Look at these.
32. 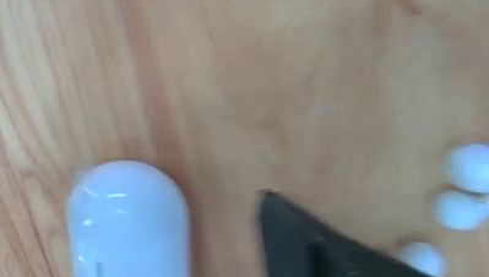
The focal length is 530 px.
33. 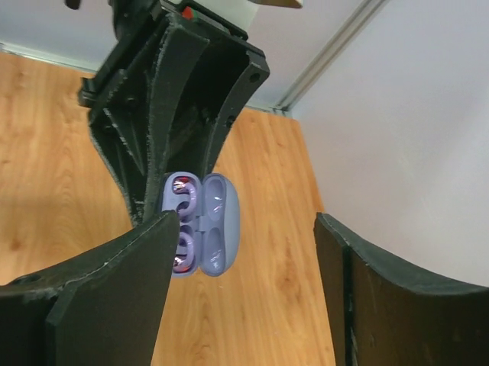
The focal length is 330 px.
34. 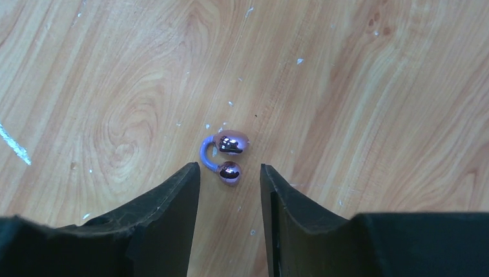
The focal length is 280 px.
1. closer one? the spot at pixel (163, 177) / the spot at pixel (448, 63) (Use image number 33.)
The spot at pixel (163, 177)
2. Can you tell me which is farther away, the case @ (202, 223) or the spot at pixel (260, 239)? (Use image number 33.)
The spot at pixel (260, 239)
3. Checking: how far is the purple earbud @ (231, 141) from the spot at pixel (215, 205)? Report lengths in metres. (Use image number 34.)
0.04m
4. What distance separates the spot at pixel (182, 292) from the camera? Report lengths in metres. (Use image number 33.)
0.53m
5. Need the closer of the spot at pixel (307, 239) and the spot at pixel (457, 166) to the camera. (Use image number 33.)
The spot at pixel (457, 166)
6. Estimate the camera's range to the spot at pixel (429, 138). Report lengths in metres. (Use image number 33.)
0.56m
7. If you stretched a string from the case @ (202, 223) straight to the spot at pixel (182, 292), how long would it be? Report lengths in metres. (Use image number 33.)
0.37m
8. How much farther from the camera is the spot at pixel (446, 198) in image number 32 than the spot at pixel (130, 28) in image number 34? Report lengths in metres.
0.04m
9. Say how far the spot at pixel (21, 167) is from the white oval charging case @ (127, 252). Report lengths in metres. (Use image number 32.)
0.05m
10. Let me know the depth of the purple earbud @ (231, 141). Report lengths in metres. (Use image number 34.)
0.15m
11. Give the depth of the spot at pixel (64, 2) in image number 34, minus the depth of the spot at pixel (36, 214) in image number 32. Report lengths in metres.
-0.04m
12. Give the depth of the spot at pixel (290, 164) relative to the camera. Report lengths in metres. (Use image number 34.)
0.16m
